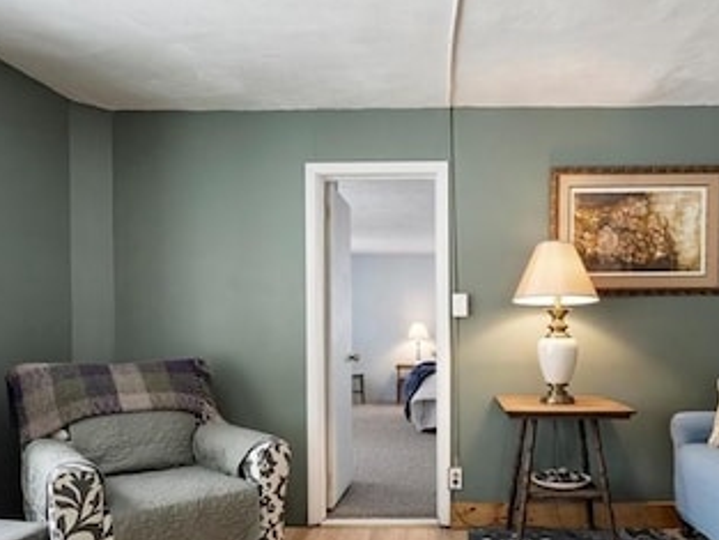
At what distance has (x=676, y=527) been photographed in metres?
3.05

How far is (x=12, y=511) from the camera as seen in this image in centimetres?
298

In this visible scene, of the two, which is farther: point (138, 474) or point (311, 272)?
point (311, 272)

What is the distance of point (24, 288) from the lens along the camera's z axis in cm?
313

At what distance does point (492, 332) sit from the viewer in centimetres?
335

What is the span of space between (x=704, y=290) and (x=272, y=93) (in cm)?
248

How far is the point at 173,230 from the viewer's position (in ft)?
11.8

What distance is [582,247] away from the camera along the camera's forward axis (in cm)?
331

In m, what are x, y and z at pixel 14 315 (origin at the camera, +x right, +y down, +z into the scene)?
(-1.55, 0.23, 3.06)

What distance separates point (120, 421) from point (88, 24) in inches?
63.8

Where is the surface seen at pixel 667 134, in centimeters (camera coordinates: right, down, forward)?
(166, -72, 332)

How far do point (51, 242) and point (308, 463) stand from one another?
1702 millimetres

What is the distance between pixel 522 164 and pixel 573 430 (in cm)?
147

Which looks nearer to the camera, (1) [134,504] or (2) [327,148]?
(1) [134,504]

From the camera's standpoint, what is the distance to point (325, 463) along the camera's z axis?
11.3 ft

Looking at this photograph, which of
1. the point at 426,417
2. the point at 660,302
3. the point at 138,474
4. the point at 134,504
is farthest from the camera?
the point at 426,417

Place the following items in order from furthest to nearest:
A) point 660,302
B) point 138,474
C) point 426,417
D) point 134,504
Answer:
point 426,417 → point 660,302 → point 138,474 → point 134,504

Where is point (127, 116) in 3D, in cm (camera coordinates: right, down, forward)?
(-123, -81, 366)

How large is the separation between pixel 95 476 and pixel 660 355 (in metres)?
2.74

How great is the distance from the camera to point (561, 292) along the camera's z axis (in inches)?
115

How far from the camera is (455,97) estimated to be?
3.33 m

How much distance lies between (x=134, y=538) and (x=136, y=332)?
4.93ft

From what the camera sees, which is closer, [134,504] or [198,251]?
[134,504]
